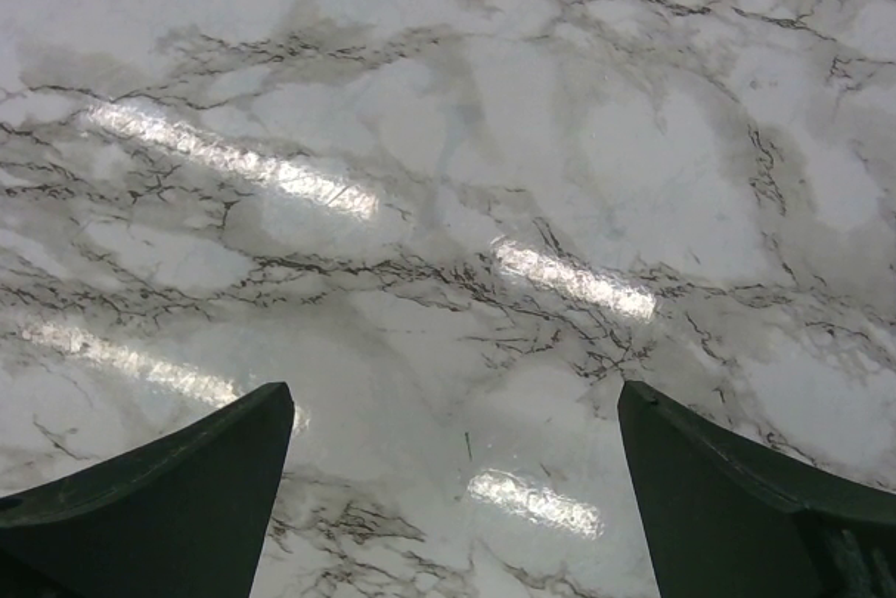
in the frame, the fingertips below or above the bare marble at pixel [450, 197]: below
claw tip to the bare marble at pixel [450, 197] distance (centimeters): 13.1
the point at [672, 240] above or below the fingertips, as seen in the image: above
